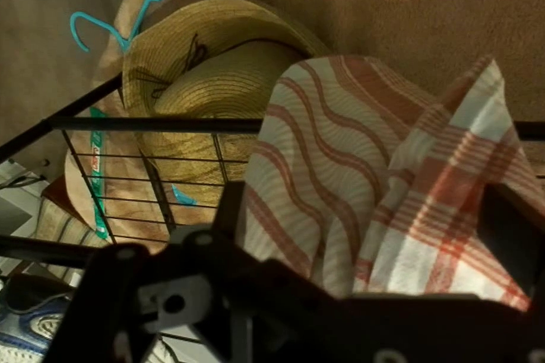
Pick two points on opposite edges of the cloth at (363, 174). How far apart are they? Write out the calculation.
True size ~ 15.3 cm
Edges: (247, 167), (539, 186)
Size in the image = sqrt((539 - 247)**2 + (186 - 167)**2) = 293 px
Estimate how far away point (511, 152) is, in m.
0.20
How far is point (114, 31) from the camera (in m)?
0.56
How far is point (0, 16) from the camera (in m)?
1.71
